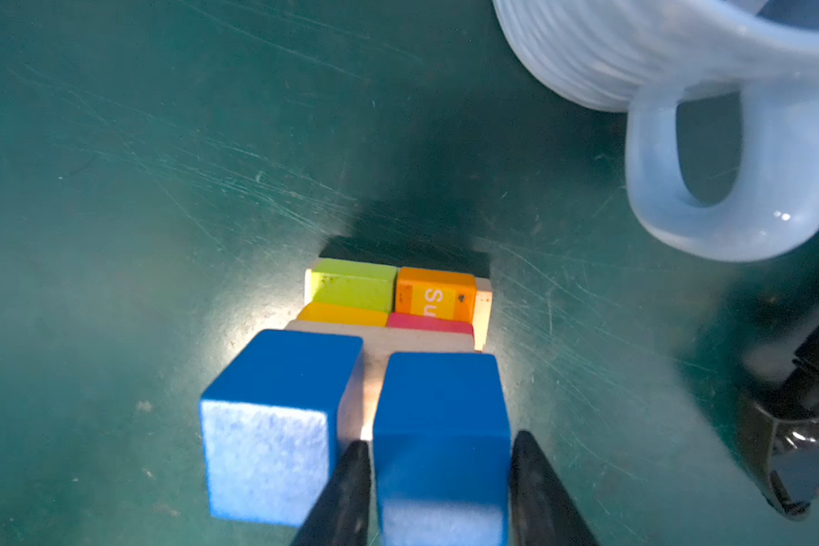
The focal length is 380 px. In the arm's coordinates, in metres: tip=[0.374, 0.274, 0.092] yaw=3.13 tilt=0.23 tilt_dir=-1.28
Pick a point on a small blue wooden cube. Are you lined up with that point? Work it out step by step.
Small blue wooden cube: pixel (443, 422)
Spot straight below the gripper: (425, 458)
Gap right in the image ≈ 0.005 m
Gap up in the image ≈ 0.019 m
Image right, in the arm's axes = (cos(yaw), sin(yaw)) = (cos(3.13), sin(3.13)) = (-1.000, 0.012)
Image up, in the arm's axes = (-sin(yaw), cos(yaw)) = (-0.012, -1.000)
Move = gap right × image right + gap up × image up = 0.005 × (-1.000, 0.012) + 0.019 × (-0.012, -1.000) = (-0.005, -0.019) m
Goal = tip + move = (0.374, 0.274) + (-0.005, -0.019) = (0.369, 0.255) m
Distance to move = √((-0.005)² + (-0.019)²) = 0.01965 m
Lined up (within 0.02 m)? 0.01965 < 0.02, so yes
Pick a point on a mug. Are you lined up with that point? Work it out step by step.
Mug: pixel (617, 30)
Spot straight below the gripper: (425, 458)
Gap right in the image ≈ 0.039 m
Gap up in the image ≈ 0.090 m
Image right, in the arm's axes = (cos(yaw), sin(yaw)) = (cos(3.13), sin(3.13)) = (-1.000, 0.012)
Image up, in the arm's axes = (-sin(yaw), cos(yaw)) = (-0.012, -1.000)
Move = gap right × image right + gap up × image up = 0.039 × (-1.000, 0.012) + 0.090 × (-0.012, -1.000) = (-0.040, -0.090) m
Goal = tip + move = (0.374, 0.274) + (-0.040, -0.090) = (0.334, 0.184) m
Distance to move = √((-0.040)² + (-0.090)²) = 0.098 m
Lined up (within 0.02 m)? 0.098 ≥ 0.02, so no
